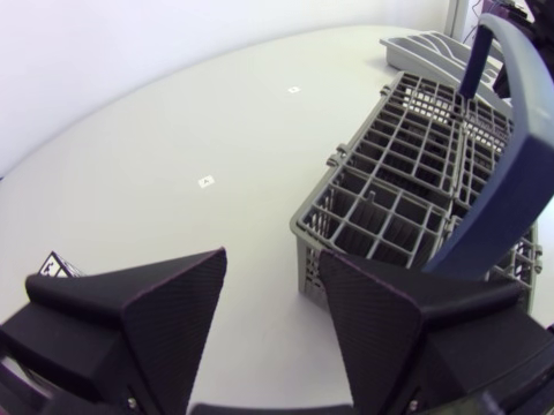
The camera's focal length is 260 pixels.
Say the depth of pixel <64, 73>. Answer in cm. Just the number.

36.2

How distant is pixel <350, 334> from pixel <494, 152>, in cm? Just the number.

17.6

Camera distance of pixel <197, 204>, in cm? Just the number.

28.9

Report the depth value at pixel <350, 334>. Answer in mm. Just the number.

74

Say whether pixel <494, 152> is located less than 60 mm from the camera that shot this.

nope

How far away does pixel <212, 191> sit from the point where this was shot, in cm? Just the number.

29.8

